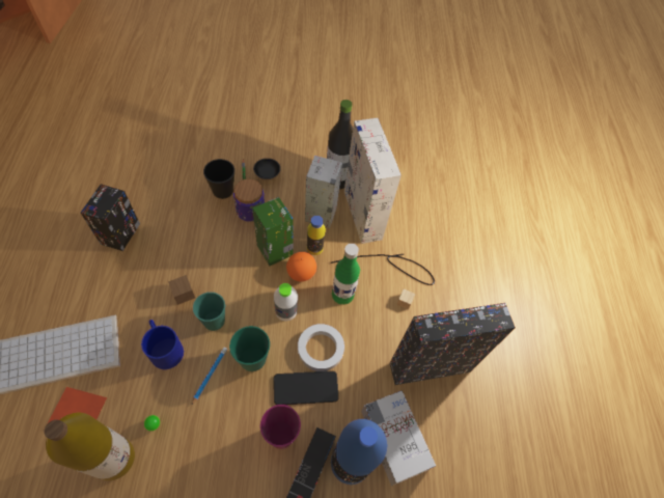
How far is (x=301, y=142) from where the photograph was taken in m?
1.569

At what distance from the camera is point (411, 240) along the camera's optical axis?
140.7 cm

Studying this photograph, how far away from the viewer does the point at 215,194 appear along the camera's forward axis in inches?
56.02

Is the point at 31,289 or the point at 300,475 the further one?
the point at 31,289

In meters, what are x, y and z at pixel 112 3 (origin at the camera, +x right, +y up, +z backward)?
(-0.823, 0.920, -1.863)

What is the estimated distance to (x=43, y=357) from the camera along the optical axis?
115.3 centimetres

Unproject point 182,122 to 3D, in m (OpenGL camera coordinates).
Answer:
(-0.476, 0.400, -1.578)

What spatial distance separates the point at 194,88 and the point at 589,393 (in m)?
1.475

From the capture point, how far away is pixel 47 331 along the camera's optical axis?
1188mm

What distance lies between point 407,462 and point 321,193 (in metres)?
0.666

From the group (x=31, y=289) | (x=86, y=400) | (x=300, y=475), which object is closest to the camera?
(x=300, y=475)

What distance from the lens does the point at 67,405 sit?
43.94 inches

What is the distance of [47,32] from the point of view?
5.568ft

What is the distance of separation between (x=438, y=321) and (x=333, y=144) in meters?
0.590

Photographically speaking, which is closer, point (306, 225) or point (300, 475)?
point (300, 475)

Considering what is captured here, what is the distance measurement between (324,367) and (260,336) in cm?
16.7

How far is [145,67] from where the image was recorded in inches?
66.80

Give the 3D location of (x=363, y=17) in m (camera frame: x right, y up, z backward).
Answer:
(0.122, 0.897, -1.922)

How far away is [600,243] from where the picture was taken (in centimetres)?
144.5

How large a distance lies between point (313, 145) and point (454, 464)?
0.984 meters

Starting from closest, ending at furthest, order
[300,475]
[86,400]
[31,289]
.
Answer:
[300,475] < [86,400] < [31,289]

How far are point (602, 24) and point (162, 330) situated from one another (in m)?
2.027

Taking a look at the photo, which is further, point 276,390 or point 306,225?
point 306,225
